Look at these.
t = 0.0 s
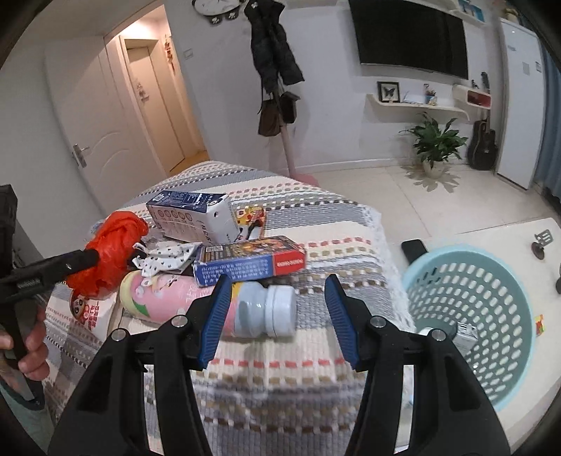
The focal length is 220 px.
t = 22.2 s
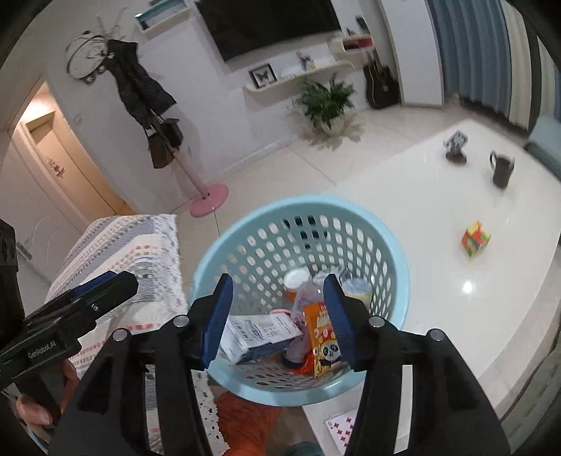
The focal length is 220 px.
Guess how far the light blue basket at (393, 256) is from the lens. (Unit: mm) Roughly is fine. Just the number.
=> 203
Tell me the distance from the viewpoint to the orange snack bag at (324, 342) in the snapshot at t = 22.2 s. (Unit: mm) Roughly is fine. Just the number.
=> 271
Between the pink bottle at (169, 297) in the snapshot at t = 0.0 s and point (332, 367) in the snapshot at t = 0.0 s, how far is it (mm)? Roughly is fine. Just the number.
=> 136
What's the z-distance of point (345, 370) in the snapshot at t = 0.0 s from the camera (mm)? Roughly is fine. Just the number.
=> 133
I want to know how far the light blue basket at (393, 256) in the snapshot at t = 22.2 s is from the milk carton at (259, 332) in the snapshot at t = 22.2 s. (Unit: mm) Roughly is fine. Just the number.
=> 191
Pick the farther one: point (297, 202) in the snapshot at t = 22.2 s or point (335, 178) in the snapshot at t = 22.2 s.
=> point (335, 178) in the snapshot at t = 22.2 s
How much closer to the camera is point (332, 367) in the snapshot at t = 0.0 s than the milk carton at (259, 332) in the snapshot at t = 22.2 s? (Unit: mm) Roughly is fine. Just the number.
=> 128
